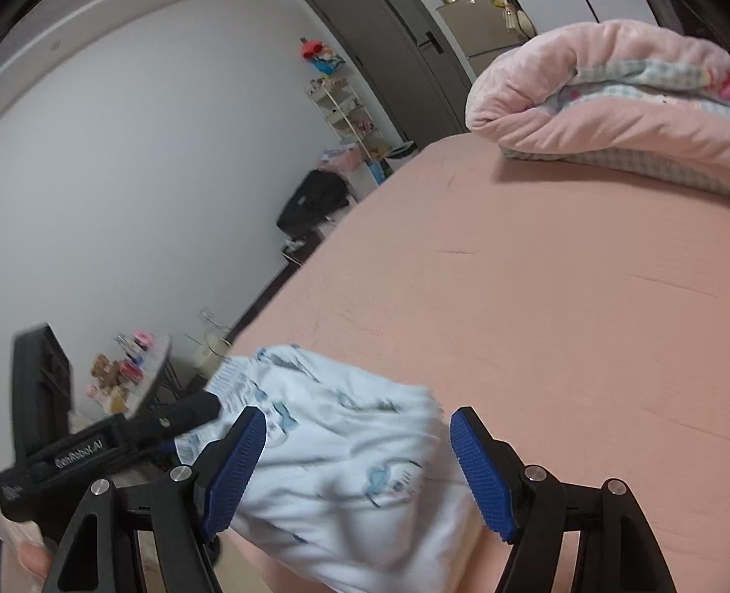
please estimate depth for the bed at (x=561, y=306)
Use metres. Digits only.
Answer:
0.384
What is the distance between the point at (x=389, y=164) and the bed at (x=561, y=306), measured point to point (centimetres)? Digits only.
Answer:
234.0
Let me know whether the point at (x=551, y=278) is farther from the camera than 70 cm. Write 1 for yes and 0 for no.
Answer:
0
